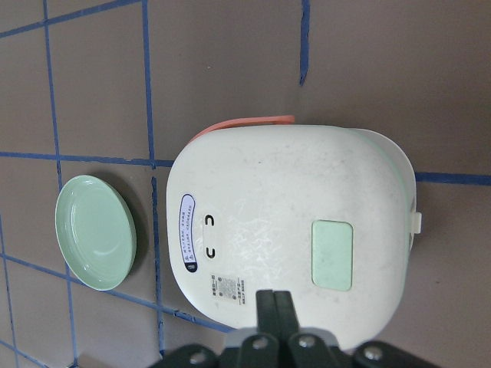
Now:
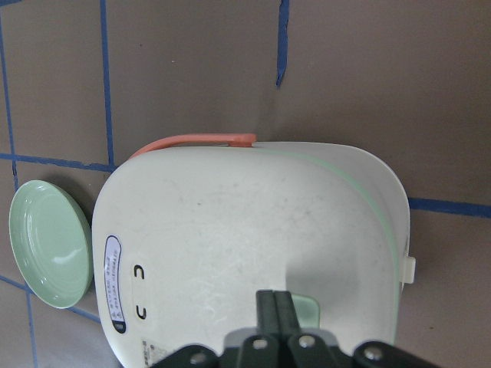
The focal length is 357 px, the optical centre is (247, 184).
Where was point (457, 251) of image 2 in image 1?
[456, 214]
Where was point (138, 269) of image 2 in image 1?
[209, 218]
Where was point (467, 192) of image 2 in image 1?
[463, 164]
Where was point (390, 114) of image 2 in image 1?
[397, 104]
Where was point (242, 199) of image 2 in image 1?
[293, 156]
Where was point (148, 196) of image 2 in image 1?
[218, 161]
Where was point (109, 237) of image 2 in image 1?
[184, 195]
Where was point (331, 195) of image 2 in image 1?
[359, 149]
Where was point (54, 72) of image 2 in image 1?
[99, 80]
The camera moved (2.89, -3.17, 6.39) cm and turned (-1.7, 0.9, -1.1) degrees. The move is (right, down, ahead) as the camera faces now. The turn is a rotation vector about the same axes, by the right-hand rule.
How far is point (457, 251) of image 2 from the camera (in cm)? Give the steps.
In image 1: (456, 214)
Lens distortion: small
Without the rotation = (456, 214) rotated by (1.7, -0.9, 1.1) degrees = (448, 207)
Parallax in y = 207 − 251 = -44 px
Pixels from centre = 207 − 184 = 23 px
Depth = (focal length × move down − pixels from centre × move ahead) / parallax = (357 × (-3.17) − 23 × 6.39) / (-44) = (-1131.69 − 146.97) / (-44) = -1278.66 / (-44) = 29.1 cm
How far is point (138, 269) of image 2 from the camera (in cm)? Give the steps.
In image 1: (209, 218)
Lens distortion: small
Without the rotation = (209, 218) rotated by (1.7, -0.9, 1.1) degrees = (203, 207)
Parallax in x = 203 − 138 = 65 px
Pixels from centre = 203 − 247 = -44 px
Depth = (focal length × move right − pixels from centre × move ahead) / parallax = (357 × 2.89 − (-44) × 6.39) / 65 = (1031.73 − (-281.16)) / 65 = 1312.89 / 65 = 20.2 cm
